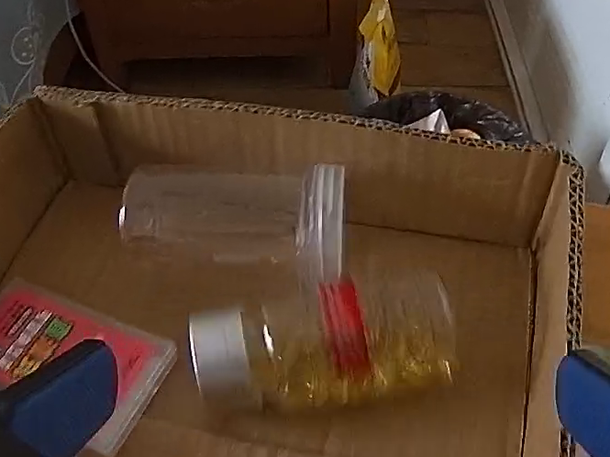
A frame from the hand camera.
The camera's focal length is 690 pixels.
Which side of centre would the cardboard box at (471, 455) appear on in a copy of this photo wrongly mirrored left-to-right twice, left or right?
right
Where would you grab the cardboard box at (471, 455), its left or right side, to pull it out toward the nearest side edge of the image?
right
